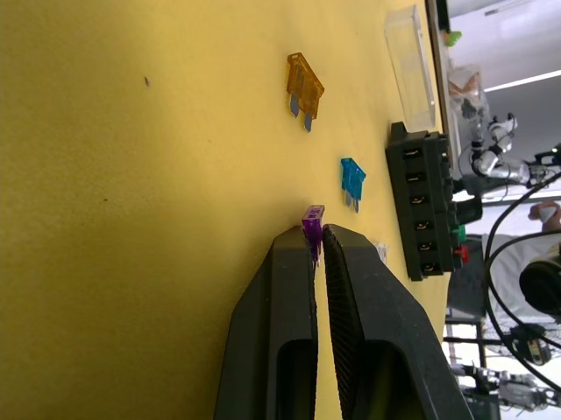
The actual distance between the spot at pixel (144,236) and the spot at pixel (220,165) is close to three centimetres.
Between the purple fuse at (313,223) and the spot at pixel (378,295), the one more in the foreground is the spot at pixel (378,295).
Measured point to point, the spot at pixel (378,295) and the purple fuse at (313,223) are four centimetres apart.
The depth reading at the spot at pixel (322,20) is fifteen centimetres.
